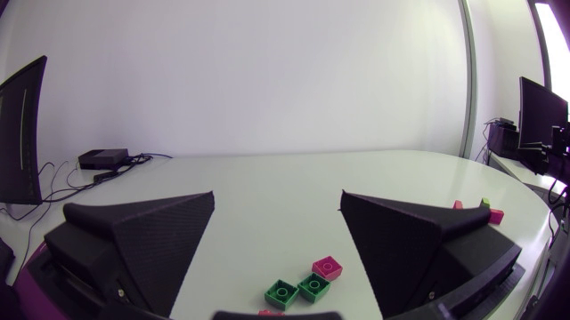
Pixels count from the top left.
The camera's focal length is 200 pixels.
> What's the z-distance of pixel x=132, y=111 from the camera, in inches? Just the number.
27
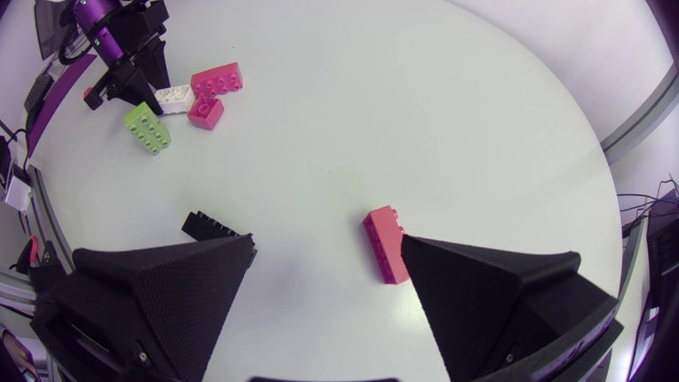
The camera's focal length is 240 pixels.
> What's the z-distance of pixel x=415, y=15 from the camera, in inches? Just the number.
15
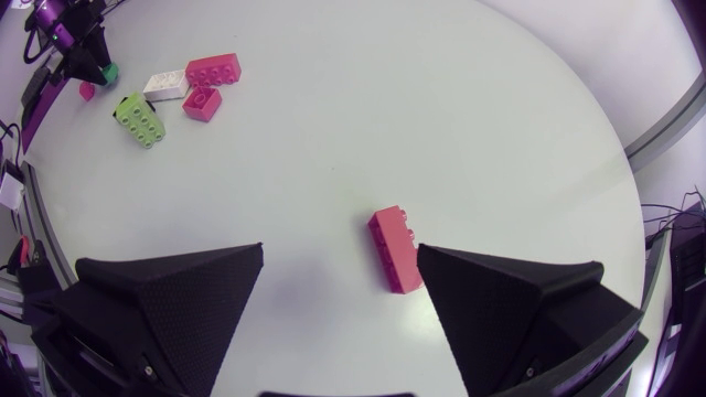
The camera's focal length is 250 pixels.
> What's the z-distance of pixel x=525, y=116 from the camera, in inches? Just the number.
11
